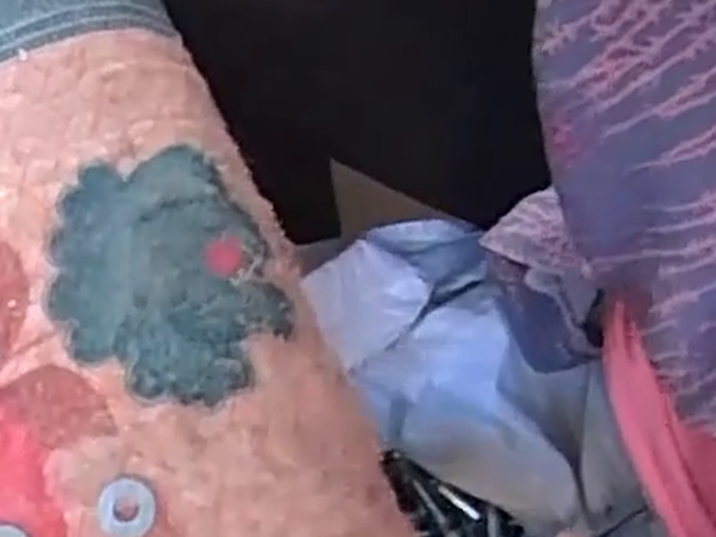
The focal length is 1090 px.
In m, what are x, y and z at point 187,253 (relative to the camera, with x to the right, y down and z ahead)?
(-0.059, -0.005, 0.376)

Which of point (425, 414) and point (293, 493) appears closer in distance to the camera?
point (293, 493)

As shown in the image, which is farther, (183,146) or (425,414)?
(425,414)

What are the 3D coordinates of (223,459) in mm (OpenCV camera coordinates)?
(-43, 61, 349)

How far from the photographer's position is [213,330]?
1.198 feet

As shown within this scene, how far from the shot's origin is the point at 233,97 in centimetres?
57.3

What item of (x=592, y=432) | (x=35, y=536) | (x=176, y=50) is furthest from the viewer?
(x=592, y=432)

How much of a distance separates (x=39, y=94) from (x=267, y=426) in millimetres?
150

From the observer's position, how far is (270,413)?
1.177ft

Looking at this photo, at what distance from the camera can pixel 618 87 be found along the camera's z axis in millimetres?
276

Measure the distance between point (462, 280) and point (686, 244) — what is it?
275 millimetres

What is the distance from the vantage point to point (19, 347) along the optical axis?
365 millimetres

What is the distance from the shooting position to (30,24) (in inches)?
15.94

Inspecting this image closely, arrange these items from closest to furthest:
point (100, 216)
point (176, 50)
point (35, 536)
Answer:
point (35, 536) < point (100, 216) < point (176, 50)

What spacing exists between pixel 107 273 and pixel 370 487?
4.53 inches

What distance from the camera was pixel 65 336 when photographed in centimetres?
36.5

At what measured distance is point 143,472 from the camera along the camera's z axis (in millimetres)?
349

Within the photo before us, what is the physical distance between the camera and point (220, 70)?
0.562m

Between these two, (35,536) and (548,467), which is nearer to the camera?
(35,536)

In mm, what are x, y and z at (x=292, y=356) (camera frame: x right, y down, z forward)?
(-23, 30, 377)

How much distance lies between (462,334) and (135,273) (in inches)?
8.51

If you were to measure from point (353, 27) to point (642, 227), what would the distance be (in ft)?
0.904

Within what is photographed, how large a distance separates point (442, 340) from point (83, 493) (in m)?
0.238
